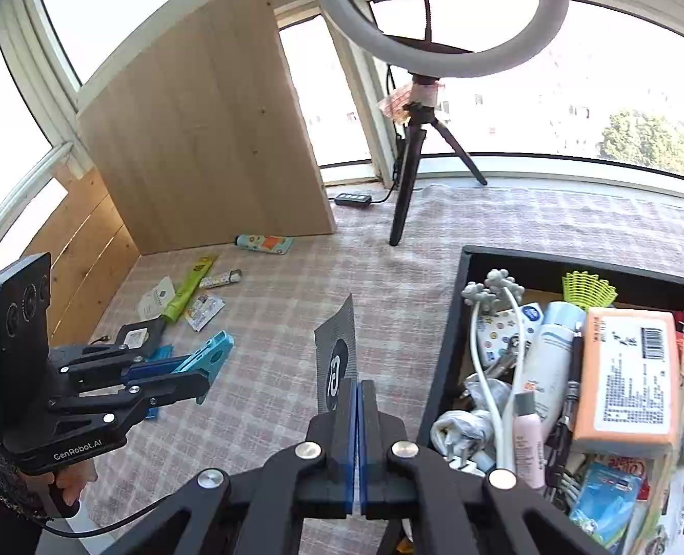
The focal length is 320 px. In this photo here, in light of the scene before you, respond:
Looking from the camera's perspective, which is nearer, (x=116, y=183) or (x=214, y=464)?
(x=214, y=464)

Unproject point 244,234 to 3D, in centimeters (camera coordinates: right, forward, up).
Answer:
(-17.0, 53.2, 7.7)

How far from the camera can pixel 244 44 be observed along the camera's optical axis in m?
0.32

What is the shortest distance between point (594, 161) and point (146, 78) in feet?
2.51

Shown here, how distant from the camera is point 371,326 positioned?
0.35 metres

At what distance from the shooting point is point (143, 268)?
2.112ft

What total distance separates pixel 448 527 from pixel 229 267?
516mm

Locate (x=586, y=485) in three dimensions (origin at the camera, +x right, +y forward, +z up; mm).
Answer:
(178, 139, -148)

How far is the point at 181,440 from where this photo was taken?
0.32 meters

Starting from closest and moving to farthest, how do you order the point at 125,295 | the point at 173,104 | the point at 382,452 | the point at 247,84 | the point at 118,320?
the point at 382,452, the point at 247,84, the point at 173,104, the point at 118,320, the point at 125,295

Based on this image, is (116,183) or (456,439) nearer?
(456,439)

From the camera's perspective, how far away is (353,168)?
0.55 meters

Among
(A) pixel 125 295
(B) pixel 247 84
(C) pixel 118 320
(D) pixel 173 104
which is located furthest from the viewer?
(A) pixel 125 295

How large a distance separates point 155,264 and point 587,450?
78.3 centimetres

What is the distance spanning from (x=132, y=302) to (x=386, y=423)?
66.6 cm

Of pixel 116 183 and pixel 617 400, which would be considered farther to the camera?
pixel 116 183

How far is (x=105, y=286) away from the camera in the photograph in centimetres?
61.2

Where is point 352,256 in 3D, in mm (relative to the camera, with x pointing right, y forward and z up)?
(14, 432, 29)

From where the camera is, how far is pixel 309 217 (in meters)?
0.47

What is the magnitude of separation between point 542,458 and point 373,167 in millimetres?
486

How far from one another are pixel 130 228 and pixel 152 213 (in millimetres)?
120

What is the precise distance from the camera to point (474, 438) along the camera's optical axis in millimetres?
188

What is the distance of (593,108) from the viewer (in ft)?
1.07
